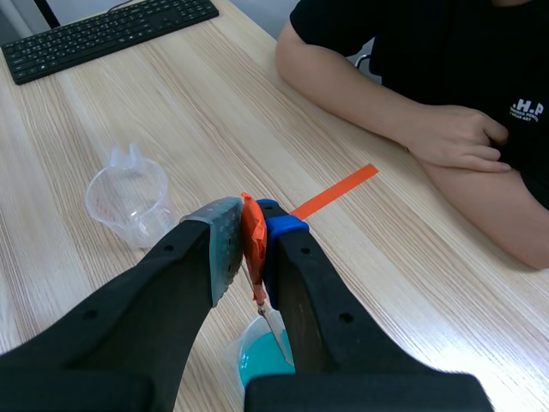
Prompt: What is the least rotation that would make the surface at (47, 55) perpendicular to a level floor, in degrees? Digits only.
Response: 87

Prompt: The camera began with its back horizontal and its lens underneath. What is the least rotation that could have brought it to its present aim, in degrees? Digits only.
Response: 30

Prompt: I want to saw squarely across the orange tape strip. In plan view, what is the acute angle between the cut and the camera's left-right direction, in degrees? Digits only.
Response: 59

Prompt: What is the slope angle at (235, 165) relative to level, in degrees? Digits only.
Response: 0

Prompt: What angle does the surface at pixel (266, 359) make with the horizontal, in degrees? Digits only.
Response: 6

